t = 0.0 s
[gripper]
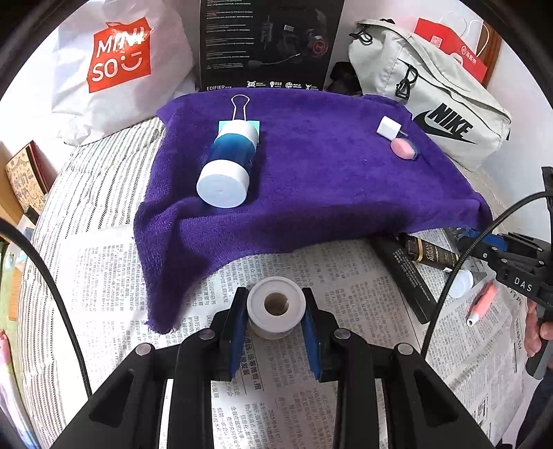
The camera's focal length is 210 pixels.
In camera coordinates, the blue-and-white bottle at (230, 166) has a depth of 13.1 cm.
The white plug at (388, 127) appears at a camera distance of 23.1 cm.
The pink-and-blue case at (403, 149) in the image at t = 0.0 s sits 21.3 cm from the camera.
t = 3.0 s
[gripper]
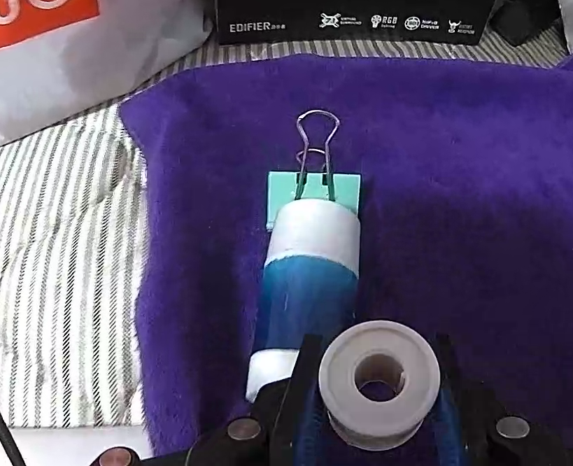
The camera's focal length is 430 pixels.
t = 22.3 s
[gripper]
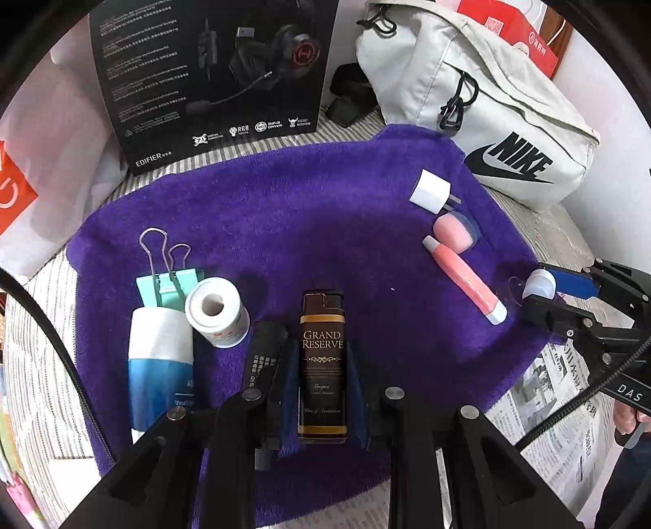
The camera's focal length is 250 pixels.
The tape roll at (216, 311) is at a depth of 11.7 cm.
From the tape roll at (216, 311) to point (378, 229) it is 12.8 cm.
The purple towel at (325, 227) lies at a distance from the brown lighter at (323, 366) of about 10.1 cm.
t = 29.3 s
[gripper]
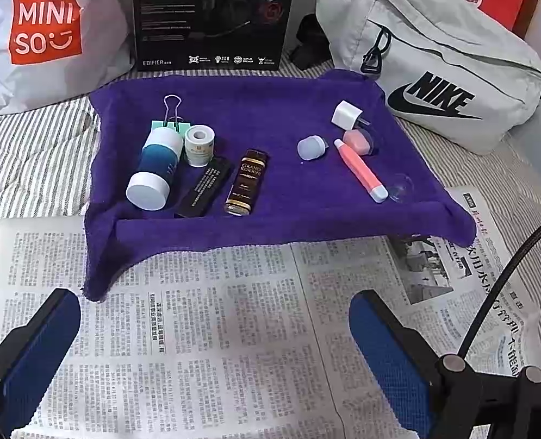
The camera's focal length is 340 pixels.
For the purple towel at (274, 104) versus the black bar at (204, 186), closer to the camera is the black bar.
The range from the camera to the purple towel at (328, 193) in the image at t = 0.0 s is 17.2 cm.
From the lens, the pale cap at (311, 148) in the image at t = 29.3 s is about 34.1 cm away.
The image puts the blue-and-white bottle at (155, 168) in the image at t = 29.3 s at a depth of 26.5 cm.
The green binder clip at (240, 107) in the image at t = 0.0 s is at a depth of 22.0 cm.
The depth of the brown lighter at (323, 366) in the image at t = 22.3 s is 11.4 cm.
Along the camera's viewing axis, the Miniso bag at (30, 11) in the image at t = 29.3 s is 22.9 cm out.
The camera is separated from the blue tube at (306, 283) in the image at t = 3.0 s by 14.6 cm.
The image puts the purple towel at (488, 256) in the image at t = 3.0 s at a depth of 18.8 cm.
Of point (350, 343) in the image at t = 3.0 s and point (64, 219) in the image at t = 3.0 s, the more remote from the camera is point (64, 219) in the image at t = 3.0 s.
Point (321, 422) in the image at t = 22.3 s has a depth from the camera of 10.2 cm.
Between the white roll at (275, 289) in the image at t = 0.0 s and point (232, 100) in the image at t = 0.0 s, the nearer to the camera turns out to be the white roll at (275, 289) in the image at t = 0.0 s.
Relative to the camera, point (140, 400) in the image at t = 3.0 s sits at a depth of 16.1 cm.
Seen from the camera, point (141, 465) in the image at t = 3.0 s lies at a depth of 7.6 cm.
